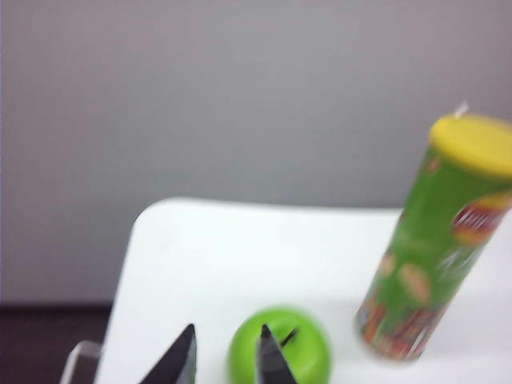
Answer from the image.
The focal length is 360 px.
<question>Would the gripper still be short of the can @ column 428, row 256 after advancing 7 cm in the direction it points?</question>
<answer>yes</answer>
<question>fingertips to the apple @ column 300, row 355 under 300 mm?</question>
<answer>yes</answer>
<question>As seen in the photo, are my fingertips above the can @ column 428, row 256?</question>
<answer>No.</answer>
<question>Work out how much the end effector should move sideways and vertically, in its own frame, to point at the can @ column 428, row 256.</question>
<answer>In the gripper frame, pointing the fingers straight at the can @ column 428, row 256 calls for a shift of 128 mm right and 89 mm down.</answer>
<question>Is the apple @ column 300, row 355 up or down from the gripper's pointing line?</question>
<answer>For pointing at the apple @ column 300, row 355, the required vertical shift in the tool frame is down.</answer>
